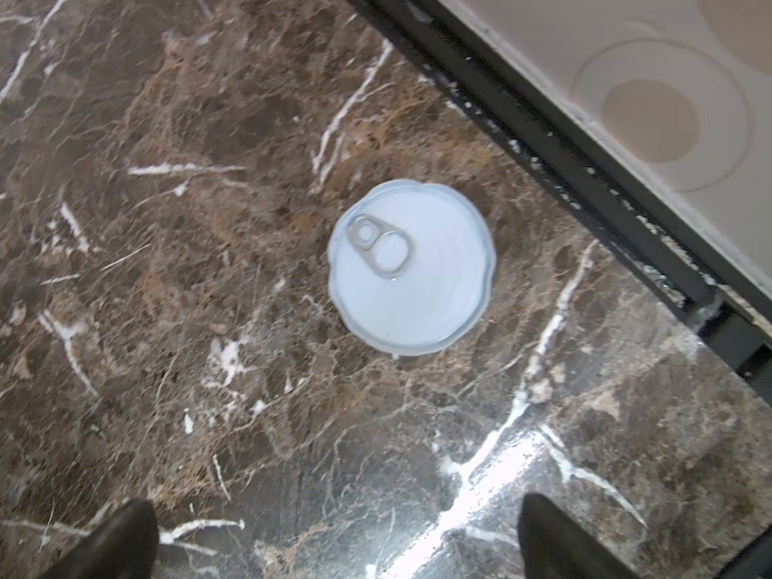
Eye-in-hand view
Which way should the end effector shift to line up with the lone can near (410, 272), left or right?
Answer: Right.
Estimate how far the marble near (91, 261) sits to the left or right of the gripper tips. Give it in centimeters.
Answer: 16.7 centimeters to the left.
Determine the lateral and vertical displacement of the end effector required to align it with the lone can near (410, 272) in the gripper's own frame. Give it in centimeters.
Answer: 3.5 centimeters to the right, 2.2 centimeters up.
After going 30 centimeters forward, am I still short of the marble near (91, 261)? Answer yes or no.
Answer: No.
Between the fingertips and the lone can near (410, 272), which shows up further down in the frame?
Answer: The fingertips.
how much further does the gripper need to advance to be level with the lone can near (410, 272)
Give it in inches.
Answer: Approx. 3.7 inches.
